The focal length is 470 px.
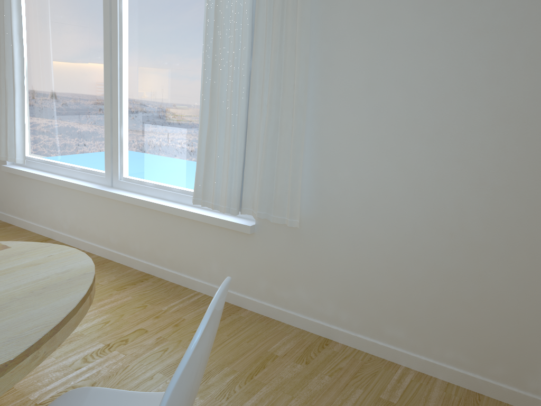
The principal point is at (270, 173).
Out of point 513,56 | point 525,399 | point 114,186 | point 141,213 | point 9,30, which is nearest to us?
point 513,56

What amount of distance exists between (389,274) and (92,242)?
239 centimetres

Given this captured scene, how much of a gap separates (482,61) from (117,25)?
7.99ft

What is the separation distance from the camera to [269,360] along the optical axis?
7.68ft

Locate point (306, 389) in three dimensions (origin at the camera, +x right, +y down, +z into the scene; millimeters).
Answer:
(165, 984, 2132)

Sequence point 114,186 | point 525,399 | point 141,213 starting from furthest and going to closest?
point 114,186
point 141,213
point 525,399

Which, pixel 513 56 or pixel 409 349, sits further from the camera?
pixel 409 349

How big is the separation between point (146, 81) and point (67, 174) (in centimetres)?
118

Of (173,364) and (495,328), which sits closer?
(495,328)

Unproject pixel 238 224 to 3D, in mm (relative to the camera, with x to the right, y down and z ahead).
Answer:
(-190, 302, 2774)

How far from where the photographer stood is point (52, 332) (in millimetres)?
1161

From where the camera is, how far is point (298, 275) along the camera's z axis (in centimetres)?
264

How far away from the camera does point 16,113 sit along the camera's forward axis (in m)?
3.87

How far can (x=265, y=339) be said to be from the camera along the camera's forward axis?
254 cm

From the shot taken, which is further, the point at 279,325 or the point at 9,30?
the point at 9,30

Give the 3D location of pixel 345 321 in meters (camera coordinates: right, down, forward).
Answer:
(0.41, 0.80, 2.52)

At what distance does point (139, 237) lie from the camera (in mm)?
3344

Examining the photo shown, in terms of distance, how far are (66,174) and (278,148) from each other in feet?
7.10

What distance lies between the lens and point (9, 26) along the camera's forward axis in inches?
150

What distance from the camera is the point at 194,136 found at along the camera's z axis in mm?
3068

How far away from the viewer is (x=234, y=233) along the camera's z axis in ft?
9.39

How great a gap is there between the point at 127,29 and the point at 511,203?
2664 mm

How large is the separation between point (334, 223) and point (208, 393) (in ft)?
3.35
